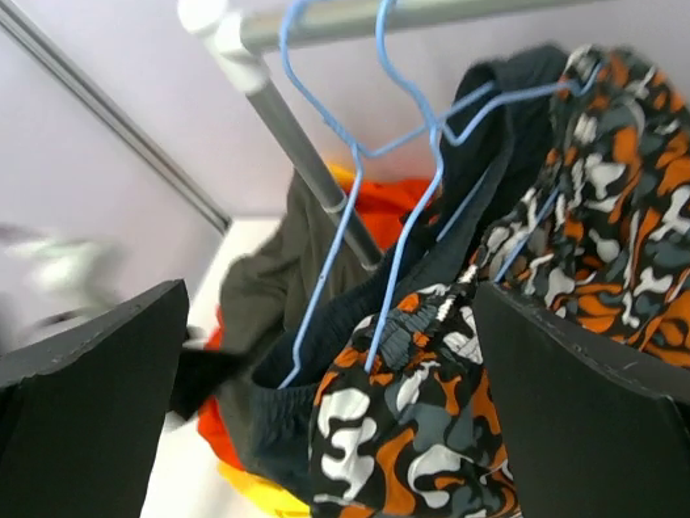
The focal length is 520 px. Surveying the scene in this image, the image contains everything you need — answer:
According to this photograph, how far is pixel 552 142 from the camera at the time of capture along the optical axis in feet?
1.289

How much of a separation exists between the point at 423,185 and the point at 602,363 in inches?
26.82

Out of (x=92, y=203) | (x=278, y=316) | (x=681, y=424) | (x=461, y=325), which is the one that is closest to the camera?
(x=681, y=424)

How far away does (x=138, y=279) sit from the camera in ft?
3.047

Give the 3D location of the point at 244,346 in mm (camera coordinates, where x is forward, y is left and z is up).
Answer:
(648, 127, -111)

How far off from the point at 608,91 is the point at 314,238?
15.61 inches

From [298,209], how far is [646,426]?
66.3 centimetres

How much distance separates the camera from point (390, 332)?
0.348 m

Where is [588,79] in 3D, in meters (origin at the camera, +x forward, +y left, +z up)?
(0.386, -0.183, 0.135)

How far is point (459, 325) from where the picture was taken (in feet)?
1.154

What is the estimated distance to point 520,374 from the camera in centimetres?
12.2

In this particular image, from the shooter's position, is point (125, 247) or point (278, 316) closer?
point (278, 316)

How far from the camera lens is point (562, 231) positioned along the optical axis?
399mm

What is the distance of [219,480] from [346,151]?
530 millimetres

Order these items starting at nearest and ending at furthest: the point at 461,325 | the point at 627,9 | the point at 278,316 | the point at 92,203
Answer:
the point at 461,325
the point at 627,9
the point at 278,316
the point at 92,203

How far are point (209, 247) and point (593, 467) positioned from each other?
103.1 cm

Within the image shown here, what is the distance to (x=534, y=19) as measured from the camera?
1.649 feet

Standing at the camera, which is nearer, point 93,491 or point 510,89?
point 93,491

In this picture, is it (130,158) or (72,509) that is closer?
(72,509)

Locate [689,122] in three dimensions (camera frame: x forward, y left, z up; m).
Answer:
(0.447, -0.299, 0.118)

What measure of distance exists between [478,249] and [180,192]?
0.753 metres

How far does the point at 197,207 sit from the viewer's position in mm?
1033

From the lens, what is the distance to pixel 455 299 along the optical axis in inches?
14.00
